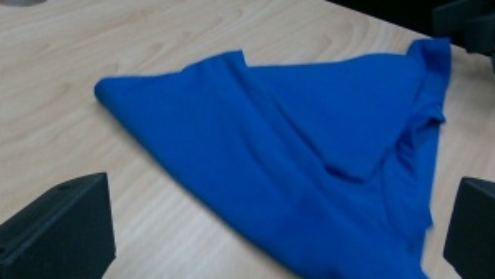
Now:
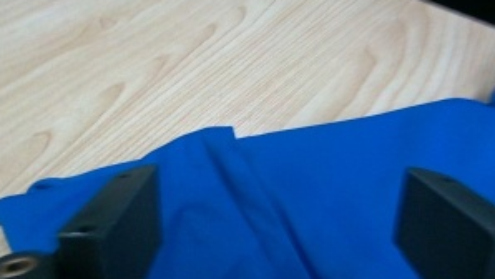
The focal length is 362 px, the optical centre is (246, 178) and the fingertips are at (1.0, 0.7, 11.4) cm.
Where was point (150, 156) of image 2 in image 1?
[187, 69]
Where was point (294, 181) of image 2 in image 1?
[280, 86]
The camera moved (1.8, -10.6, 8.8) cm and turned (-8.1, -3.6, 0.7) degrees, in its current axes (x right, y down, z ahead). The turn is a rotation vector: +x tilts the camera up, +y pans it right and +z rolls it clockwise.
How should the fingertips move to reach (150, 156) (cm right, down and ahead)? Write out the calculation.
Match in image 1: (187, 69)
Lens distortion: small
Without the rotation = (187, 69) rotated by (8.1, 3.6, -0.7) degrees = (206, 12)
Shift in y = 12 - 156 = -144 px
Pixels from centre = 12 - 178 = -166 px
Depth = (focal length * move down - pixels from centre * move ahead) / shift = (362 * (-10.6) - (-166) * 8.8) / (-144) = (-3837.2 - (-1460.8)) / (-144) = -2376.4 / (-144) = 16.5 cm
Right of the camera = (x - centre x) * depth / focal length = (150 - 246) * 16.5 / 362 = -4.4 cm
Down from the camera = (y - centre y) * depth / focal length = (156 - 178) * 16.5 / 362 = -1.0 cm
From the fingertips = (right, down, depth) - fingertips = (-4.4, -1.0, 16.5) - (1.0, 0.7, 11.4) = (-5.4, -1.7, 5.1) cm
If I closed now, would that point be between the fingertips? no
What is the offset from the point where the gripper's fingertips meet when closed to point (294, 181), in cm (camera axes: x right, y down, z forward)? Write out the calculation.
Match in image 1: (280, 86)
Lens distortion: small
Without the rotation = (280, 86) rotated by (8.1, 3.6, -0.7) degrees = (304, 27)
Shift in y = 27 - 181 = -154 px
Pixels from centre = 27 - 178 = -151 px
Depth = (focal length * move down - pixels from centre * move ahead) / shift = (362 * (-10.6) - (-151) * 8.8) / (-154) = (-3837.2 - (-1328.8)) / (-154) = -2508.4 / (-154) = 16.3 cm
Right of the camera = (x - centre x) * depth / focal length = (294 - 246) * 16.3 / 362 = 2.2 cm
Down from the camera = (y - centre y) * depth / focal length = (181 - 178) * 16.3 / 362 = 0.1 cm
From the fingertips = (right, down, depth) - fingertips = (2.2, 0.1, 16.3) - (1.0, 0.7, 11.4) = (1.2, -0.6, 4.9) cm
If I closed now, would that point be between the fingertips? no
